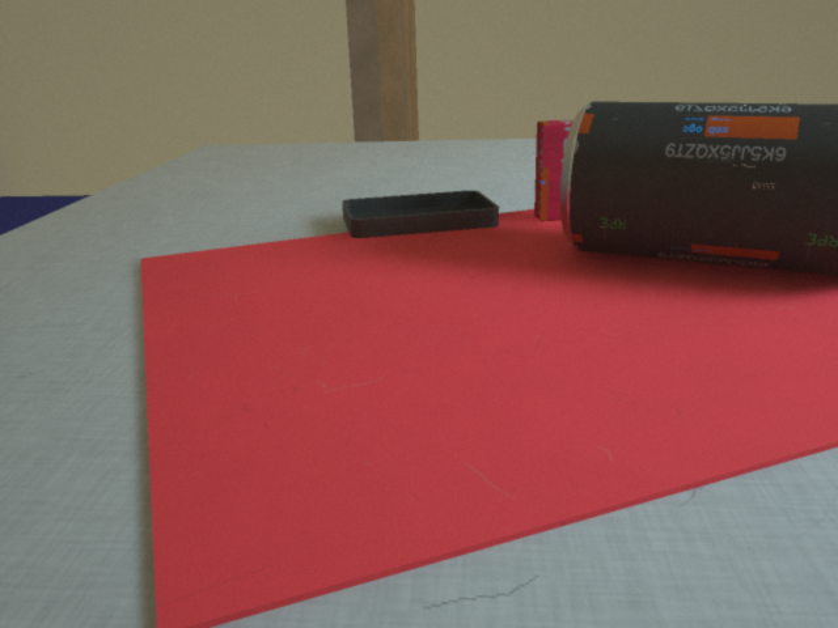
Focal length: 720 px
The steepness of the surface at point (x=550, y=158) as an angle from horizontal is 90 degrees.
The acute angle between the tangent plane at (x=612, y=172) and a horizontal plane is 74 degrees.
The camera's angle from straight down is 68 degrees.
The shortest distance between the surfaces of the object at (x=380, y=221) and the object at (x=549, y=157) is 0.9 in.
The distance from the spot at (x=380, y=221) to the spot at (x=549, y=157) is 3.7 in.
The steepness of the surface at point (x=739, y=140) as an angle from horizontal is 48 degrees.
